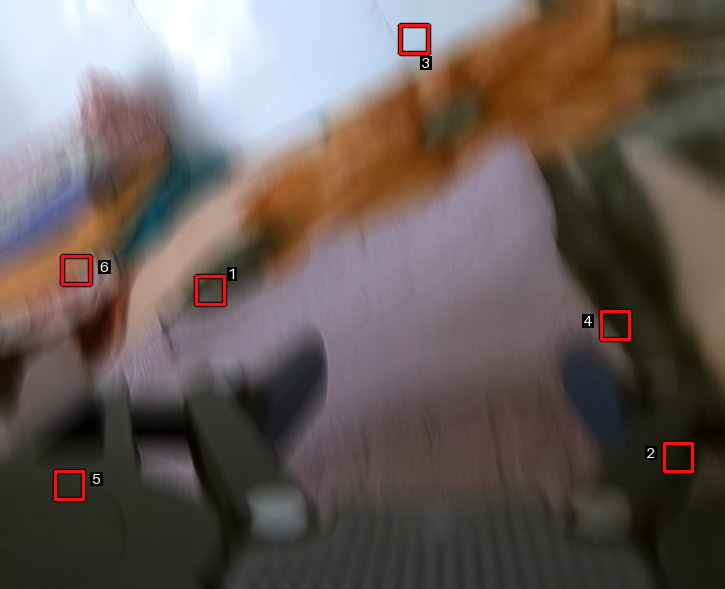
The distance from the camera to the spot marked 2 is seven centimetres.
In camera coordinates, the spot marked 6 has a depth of sixty-eight centimetres.
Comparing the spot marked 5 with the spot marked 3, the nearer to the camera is the spot marked 5.
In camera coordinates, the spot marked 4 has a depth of seventeen centimetres.
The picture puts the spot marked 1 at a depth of fifty-three centimetres.
